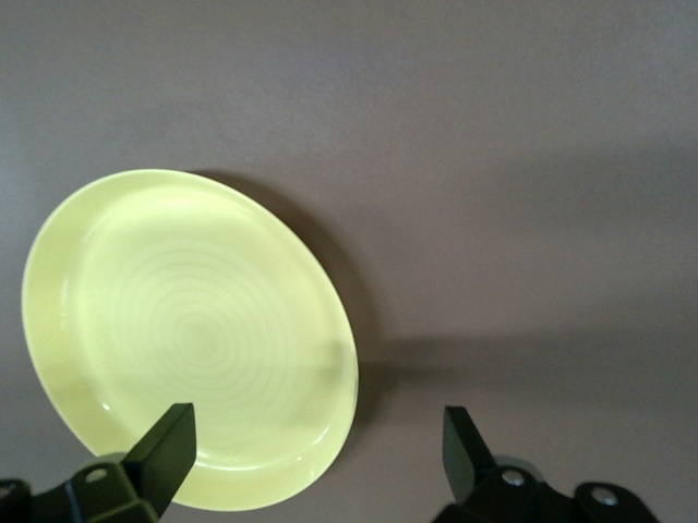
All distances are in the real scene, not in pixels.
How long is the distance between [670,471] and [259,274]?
0.206m

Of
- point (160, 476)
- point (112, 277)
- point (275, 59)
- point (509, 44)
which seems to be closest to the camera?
point (160, 476)

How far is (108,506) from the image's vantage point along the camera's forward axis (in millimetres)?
95

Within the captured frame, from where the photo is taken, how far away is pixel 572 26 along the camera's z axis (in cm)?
15.3

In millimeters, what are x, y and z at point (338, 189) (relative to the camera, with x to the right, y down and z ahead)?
(-6, -33, 187)

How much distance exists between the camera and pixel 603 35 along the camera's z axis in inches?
5.96

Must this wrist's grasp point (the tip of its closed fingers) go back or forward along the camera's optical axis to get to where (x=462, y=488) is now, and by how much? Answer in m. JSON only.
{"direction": "back", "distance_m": 0.043}

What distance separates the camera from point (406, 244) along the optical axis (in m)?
0.187

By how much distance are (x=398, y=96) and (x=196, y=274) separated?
127 millimetres

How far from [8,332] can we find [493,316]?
28.4 centimetres

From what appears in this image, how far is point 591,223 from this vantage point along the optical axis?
16.8 cm

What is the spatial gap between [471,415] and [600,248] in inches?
3.75

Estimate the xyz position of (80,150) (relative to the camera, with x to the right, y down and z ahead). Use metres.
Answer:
(-0.138, -0.057, 0.213)

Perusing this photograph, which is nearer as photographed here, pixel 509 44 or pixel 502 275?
pixel 509 44

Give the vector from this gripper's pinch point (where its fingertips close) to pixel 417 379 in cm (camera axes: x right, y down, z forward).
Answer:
(4.2, -0.4, 3.9)

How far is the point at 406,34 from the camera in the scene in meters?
0.165

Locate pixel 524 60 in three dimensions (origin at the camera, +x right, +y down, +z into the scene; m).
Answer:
(0.065, -0.077, 0.159)

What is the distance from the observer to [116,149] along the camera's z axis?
8.18 inches

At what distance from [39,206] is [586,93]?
0.269 meters

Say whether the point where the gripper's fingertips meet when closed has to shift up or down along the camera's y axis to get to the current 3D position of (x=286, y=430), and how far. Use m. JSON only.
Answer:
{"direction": "down", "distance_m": 0.029}

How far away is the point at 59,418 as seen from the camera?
268mm

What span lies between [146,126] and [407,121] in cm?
12.4

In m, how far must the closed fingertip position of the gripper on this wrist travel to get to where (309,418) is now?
0.058

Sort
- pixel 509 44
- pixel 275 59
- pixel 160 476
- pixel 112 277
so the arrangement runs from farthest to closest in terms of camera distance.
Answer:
pixel 112 277 → pixel 275 59 → pixel 509 44 → pixel 160 476

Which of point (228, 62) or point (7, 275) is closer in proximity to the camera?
point (228, 62)

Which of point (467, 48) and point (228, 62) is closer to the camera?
point (467, 48)

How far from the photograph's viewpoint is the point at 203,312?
0.216m
